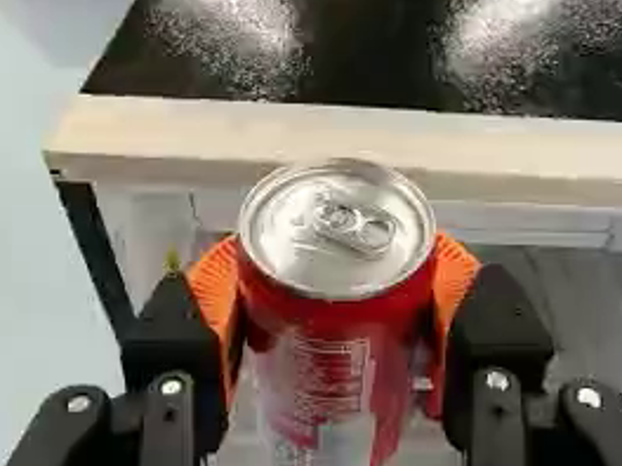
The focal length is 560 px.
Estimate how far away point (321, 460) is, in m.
0.190
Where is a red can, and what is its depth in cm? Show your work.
Location: (338, 234)
Edges: (248, 322), (418, 322)
Apparent span = 418 - 248 = 170 px
Actual span ~ 4.9 cm
Distance = focal length * actual span / apparent span = 560 * 4.9 / 170 = 16.1 cm
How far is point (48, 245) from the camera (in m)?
1.215
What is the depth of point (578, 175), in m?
0.289
